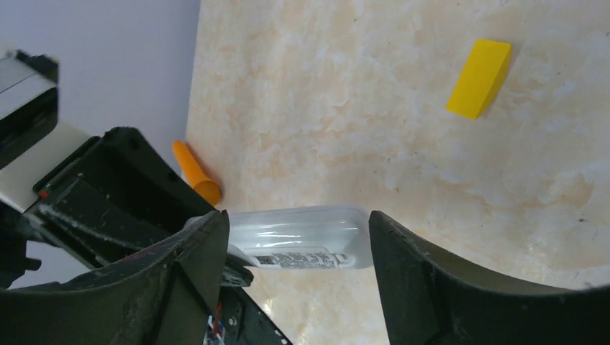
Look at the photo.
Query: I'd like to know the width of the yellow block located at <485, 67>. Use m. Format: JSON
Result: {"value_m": 0.029}
